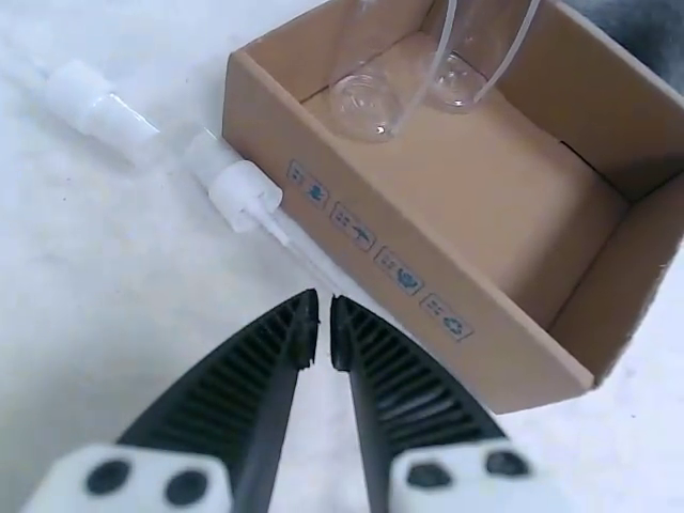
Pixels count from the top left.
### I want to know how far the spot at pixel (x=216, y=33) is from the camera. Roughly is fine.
0.24 metres

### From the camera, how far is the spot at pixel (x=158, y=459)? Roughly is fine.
0.07 metres

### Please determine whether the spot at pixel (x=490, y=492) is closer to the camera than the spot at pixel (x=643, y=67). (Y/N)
Y

